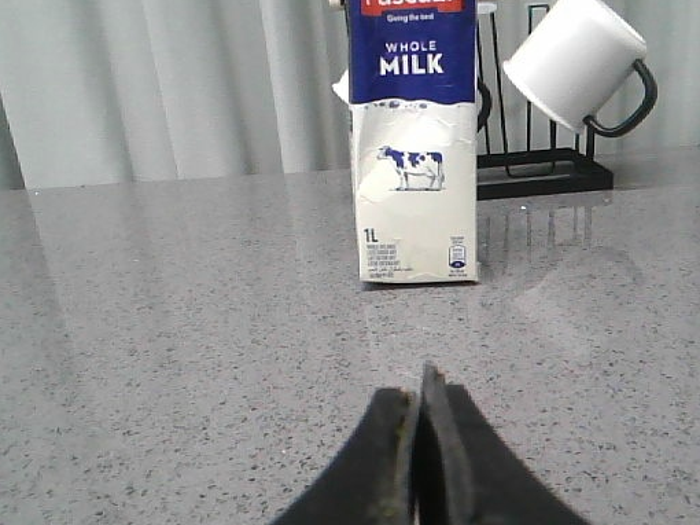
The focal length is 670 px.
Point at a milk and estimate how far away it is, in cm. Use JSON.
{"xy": [411, 24], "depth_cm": 36.7}
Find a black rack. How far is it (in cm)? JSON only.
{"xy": [555, 168], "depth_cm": 68.6}
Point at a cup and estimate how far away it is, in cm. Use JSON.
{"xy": [582, 51], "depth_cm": 53.4}
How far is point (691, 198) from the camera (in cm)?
56.6
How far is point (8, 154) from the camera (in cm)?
76.5
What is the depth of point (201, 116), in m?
0.739
